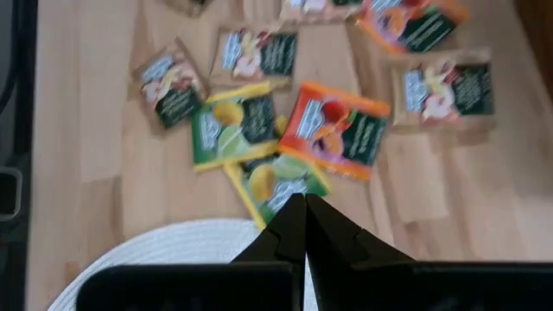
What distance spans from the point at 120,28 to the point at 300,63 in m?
0.19

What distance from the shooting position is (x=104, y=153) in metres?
0.26

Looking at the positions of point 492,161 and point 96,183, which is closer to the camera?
point 492,161

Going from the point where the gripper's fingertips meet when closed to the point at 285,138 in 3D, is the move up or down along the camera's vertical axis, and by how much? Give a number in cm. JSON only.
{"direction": "up", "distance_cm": 3.2}

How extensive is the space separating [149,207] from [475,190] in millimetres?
263

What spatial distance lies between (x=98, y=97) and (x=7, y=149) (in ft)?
0.33

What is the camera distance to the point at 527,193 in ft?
0.66

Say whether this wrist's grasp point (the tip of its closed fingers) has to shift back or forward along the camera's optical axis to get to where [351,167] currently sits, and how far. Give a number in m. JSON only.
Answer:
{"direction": "forward", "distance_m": 0.110}

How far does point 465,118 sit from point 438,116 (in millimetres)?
20

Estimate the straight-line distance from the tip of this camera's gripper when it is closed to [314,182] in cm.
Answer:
11.2

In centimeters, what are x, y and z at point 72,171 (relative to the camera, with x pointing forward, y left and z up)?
(25.9, 19.6, -1.5)

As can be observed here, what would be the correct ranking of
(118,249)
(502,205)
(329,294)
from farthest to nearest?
1. (118,249)
2. (502,205)
3. (329,294)

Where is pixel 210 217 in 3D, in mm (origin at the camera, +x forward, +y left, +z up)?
(231, 59, -51)

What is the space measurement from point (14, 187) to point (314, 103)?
0.28 m

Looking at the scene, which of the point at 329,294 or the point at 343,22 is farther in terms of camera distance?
the point at 343,22

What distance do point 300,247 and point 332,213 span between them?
23mm

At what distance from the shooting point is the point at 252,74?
247 millimetres

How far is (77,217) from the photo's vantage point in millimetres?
249

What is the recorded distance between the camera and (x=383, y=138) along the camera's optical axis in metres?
0.22

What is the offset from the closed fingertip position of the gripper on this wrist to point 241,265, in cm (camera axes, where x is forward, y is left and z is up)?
(-7.5, 1.6, 0.5)

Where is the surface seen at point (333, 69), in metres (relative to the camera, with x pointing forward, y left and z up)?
(0.240, -0.045, 0.074)

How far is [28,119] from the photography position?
0.902 ft

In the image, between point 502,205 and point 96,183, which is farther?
point 96,183

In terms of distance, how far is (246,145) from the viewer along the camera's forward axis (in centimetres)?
23.3

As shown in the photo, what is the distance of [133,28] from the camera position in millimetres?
279

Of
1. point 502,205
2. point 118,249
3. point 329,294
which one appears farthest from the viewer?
point 118,249

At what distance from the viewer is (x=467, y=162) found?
211 mm
